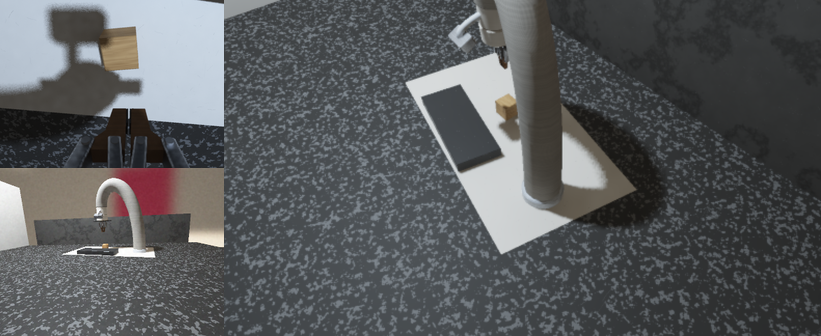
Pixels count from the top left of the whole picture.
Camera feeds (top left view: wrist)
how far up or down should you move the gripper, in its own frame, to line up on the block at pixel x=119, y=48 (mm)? 20 millimeters up
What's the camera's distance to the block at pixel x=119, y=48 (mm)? 196 millimeters
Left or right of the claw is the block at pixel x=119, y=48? left
